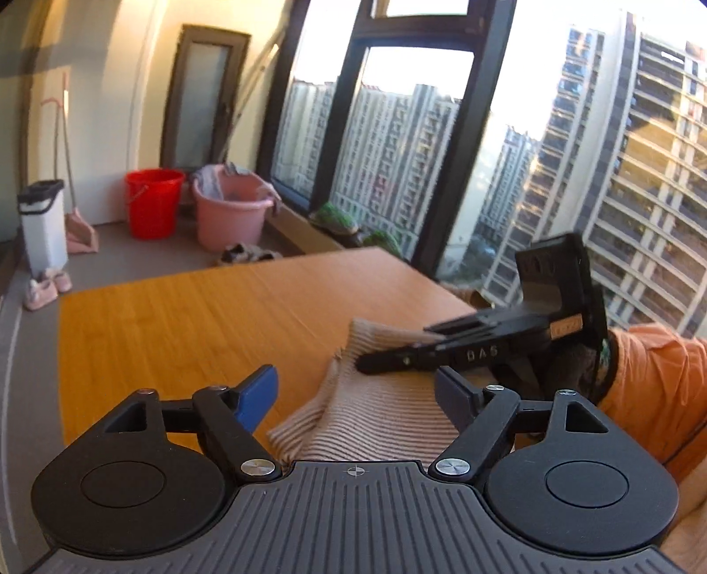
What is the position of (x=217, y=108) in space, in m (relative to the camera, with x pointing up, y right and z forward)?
(1.086, -0.806, 1.604)

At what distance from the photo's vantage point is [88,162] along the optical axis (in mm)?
1202

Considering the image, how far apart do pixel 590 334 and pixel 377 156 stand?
127.3 cm

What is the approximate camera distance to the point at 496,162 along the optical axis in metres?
0.952

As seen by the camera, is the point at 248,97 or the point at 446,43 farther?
the point at 248,97

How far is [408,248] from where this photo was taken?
125.1 cm

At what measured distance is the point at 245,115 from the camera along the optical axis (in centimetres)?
170.1

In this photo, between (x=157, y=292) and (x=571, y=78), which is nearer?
(x=157, y=292)

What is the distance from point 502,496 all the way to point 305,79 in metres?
2.033

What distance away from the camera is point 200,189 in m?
1.465

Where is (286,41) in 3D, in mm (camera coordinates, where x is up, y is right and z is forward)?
(1527, -410, 1543)

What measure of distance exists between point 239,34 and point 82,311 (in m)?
1.930

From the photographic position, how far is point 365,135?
1342 millimetres

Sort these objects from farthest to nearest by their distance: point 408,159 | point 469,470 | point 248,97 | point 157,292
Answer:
1. point 248,97
2. point 408,159
3. point 157,292
4. point 469,470

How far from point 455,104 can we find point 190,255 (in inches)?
50.74

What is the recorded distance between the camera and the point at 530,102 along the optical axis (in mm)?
800

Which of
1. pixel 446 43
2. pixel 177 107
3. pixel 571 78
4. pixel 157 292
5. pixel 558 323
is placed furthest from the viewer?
pixel 177 107

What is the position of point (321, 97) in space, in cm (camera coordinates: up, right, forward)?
(103.3, -17.3, 152.3)

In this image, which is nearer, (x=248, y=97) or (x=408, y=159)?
(x=408, y=159)

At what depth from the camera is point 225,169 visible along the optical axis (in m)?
1.618

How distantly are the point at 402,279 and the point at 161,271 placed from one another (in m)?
1.177

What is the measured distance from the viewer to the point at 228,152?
5.811 feet

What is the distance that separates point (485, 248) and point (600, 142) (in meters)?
0.545
